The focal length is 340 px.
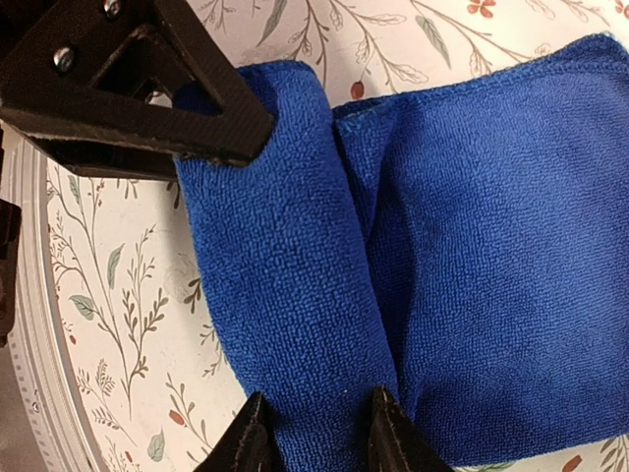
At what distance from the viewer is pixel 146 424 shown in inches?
6.05

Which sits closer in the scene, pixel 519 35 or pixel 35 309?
pixel 519 35

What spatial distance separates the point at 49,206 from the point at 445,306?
270 millimetres

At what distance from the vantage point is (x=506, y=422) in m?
0.09

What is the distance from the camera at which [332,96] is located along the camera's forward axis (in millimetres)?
128

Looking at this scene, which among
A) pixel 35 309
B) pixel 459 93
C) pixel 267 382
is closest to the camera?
pixel 267 382

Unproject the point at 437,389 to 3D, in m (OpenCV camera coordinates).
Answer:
(0.041, 0.053, 0.100)

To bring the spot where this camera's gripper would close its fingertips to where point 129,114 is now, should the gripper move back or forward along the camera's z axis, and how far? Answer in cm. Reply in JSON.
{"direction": "back", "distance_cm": 1.9}

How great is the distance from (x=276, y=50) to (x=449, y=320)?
13.4cm

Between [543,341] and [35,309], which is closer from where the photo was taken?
[543,341]

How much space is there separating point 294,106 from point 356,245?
1.76 inches

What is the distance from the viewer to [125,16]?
0.244 ft

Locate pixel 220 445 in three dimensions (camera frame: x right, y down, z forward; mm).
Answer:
(-22, 48, 63)

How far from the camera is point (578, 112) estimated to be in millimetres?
88

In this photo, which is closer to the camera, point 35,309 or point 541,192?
point 541,192

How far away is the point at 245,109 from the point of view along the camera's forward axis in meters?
0.09

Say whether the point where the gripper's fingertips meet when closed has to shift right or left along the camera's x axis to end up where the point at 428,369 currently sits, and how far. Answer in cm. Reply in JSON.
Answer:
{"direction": "right", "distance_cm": 3.7}

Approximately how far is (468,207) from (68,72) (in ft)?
0.42

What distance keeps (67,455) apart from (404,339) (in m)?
0.30

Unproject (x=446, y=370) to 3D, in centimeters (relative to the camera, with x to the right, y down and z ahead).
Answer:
(4.4, 4.6, 10.0)

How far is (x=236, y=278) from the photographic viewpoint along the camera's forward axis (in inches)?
3.49

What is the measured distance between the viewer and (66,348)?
0.18 meters

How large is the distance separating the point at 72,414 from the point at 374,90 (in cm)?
29.1

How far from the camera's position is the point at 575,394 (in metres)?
0.08

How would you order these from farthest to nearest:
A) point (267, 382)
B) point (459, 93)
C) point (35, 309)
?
point (35, 309)
point (459, 93)
point (267, 382)

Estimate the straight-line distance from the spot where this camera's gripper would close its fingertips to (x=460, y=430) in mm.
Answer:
52

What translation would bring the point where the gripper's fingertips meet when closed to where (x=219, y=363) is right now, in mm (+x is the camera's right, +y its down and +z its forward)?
(-44, 6, 44)
